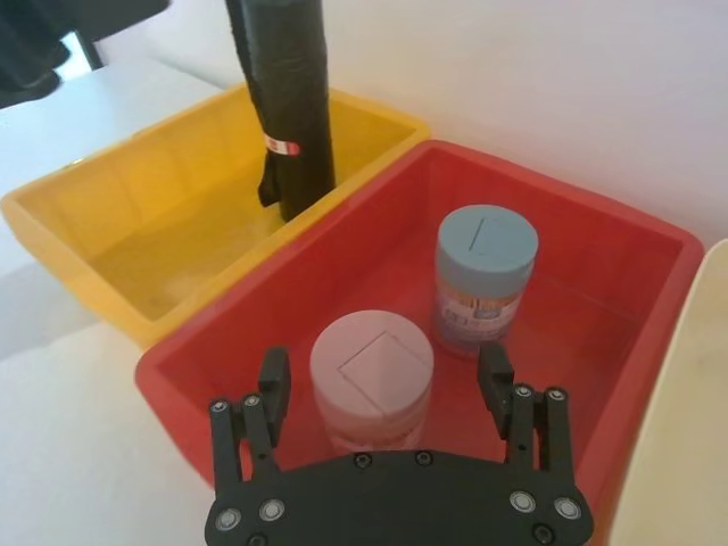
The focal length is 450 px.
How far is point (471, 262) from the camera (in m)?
0.21
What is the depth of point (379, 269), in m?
0.32
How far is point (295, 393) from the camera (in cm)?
25.8
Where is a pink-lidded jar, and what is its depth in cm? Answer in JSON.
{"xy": [372, 377], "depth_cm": 17.0}
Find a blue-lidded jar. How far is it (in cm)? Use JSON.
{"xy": [488, 274], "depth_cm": 20.8}
